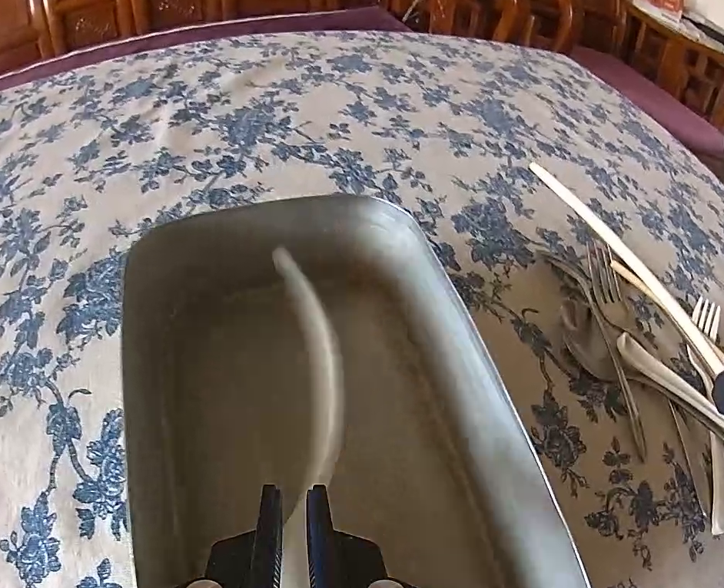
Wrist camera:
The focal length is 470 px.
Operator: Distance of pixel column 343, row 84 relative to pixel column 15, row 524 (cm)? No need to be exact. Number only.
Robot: 45
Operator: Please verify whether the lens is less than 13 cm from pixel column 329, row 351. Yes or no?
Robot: no
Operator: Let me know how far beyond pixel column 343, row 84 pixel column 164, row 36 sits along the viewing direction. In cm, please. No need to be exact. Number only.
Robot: 48
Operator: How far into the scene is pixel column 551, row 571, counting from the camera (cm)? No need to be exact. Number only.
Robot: 12
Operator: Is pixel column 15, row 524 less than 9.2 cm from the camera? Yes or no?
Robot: no
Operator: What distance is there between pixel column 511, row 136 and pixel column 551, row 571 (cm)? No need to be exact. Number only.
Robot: 37
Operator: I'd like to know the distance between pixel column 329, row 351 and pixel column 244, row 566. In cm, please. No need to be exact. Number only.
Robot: 14
